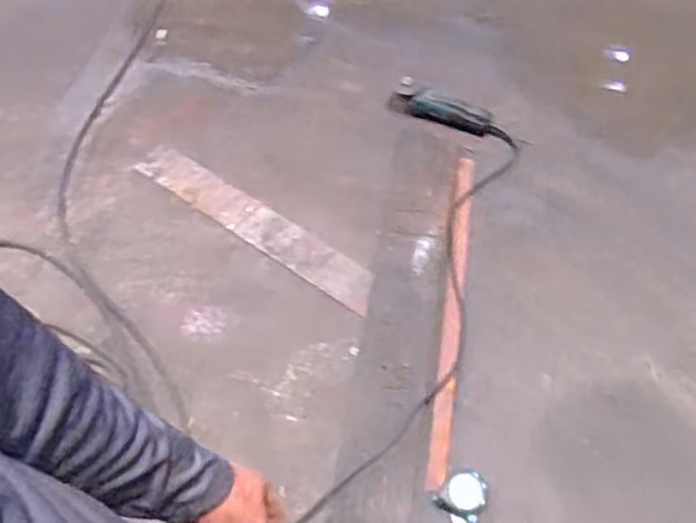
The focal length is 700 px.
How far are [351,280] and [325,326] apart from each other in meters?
0.12

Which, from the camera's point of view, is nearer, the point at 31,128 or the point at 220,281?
the point at 220,281

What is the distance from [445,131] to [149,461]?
4.579ft

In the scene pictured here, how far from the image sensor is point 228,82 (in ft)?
6.65

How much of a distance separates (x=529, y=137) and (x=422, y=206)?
0.37 meters

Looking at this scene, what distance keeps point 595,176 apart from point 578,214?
0.14 meters

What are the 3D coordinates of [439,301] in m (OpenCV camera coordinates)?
(0.201, 0.083, 1.520)

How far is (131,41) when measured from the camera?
95.01 inches

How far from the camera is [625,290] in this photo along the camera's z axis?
1.53m

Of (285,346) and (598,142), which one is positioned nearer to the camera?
(285,346)

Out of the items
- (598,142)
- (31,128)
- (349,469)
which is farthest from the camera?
(31,128)

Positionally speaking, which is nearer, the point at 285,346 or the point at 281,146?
the point at 285,346

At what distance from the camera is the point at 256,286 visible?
5.331 ft

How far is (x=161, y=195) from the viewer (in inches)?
72.25

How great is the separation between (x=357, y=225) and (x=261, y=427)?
570mm

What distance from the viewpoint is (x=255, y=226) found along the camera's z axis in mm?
1727

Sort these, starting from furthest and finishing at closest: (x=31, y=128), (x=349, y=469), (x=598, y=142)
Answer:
(x=31, y=128)
(x=598, y=142)
(x=349, y=469)

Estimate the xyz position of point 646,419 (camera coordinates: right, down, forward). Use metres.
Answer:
(0.597, 0.313, 1.376)

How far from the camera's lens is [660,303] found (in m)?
1.50

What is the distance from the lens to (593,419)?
1397mm

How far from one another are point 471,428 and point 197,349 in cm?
61.0

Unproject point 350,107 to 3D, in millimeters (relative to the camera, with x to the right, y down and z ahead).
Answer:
(7, -433, 1926)

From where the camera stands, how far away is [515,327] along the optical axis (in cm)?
152.1
